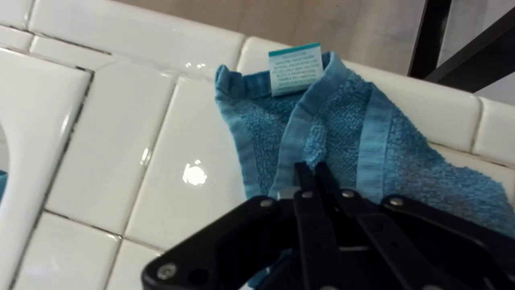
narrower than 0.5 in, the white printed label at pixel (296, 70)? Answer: No.
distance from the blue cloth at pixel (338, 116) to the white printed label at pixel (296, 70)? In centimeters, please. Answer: 3.8 cm.
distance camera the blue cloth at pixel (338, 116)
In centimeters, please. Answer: 17.3 cm.
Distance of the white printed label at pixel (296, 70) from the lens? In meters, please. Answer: 0.180 m.
